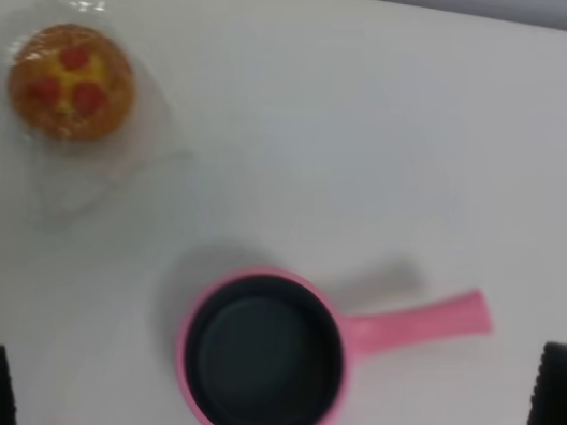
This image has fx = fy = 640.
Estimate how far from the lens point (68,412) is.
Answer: About 34.7 cm.
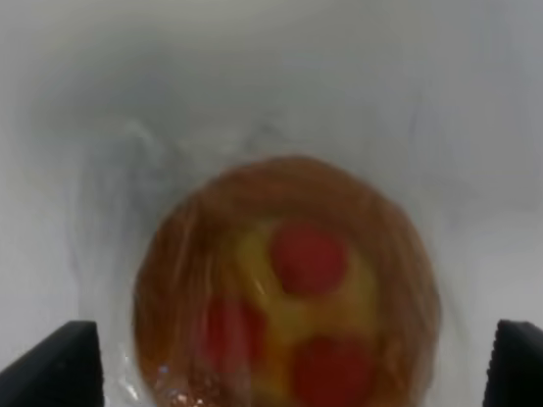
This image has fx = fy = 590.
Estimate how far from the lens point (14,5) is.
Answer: About 16.4 cm.
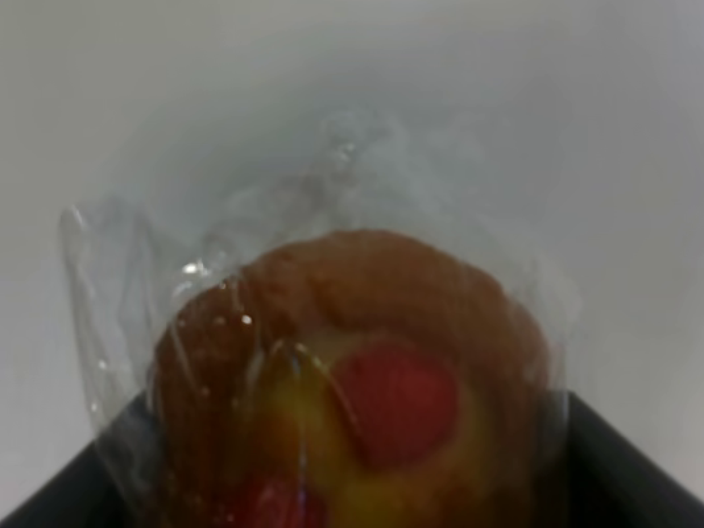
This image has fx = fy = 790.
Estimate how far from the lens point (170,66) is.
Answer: About 19.5 cm.
